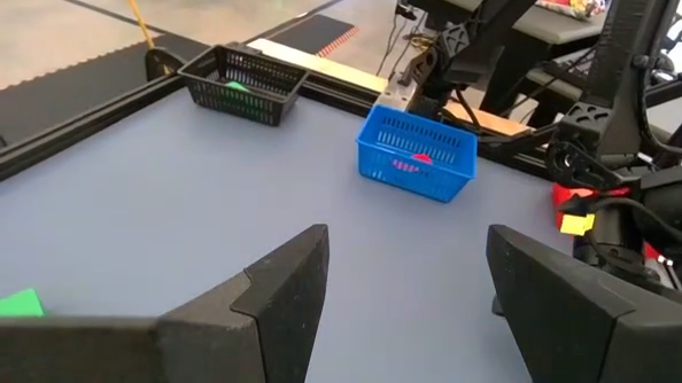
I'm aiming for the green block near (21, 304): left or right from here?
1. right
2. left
2. left
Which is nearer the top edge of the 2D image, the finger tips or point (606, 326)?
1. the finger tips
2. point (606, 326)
1. the finger tips
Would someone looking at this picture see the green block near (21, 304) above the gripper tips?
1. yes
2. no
2. no
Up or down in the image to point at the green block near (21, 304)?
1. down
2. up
1. down
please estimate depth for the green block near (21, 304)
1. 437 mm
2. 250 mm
2. 250 mm
